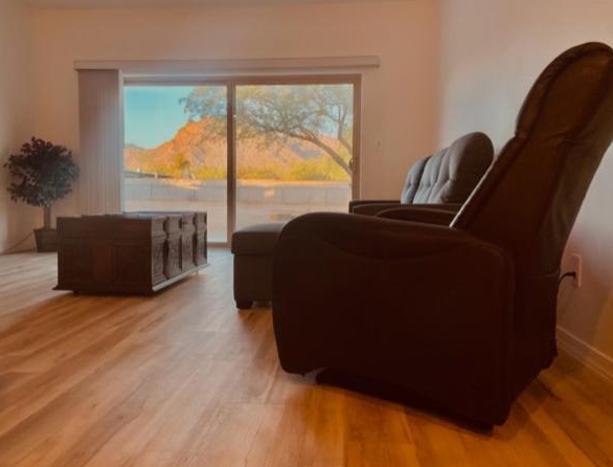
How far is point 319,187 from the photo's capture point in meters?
5.59

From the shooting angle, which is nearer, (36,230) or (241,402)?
(241,402)

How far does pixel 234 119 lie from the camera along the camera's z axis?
5.56 m

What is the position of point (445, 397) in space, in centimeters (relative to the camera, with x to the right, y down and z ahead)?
(39, 46, 133)

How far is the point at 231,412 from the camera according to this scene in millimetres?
1411

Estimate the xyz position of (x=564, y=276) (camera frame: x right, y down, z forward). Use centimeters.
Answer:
(107, 18, 197)

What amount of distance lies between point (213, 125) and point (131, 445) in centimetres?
484

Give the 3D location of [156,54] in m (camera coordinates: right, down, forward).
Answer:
(-1.73, -2.06, 5.35)

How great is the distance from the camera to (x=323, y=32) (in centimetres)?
521

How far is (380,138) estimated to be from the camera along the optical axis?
5.30 meters

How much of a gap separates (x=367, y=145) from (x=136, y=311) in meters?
3.47

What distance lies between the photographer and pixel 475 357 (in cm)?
126

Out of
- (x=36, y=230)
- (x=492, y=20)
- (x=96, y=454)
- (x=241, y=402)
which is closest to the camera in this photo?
(x=96, y=454)

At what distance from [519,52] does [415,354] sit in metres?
1.94

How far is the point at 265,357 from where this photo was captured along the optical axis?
6.28 feet

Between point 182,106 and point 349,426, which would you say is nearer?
point 349,426

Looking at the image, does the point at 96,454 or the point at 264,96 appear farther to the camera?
the point at 264,96

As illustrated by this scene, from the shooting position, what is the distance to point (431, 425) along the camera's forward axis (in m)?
1.34

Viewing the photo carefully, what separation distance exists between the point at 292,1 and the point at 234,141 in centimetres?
168

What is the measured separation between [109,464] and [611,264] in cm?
171

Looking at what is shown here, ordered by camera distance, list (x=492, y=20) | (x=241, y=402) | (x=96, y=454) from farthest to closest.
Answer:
(x=492, y=20) → (x=241, y=402) → (x=96, y=454)

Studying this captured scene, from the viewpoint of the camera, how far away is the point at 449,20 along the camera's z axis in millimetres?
4500

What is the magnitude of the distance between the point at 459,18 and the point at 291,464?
13.1 ft
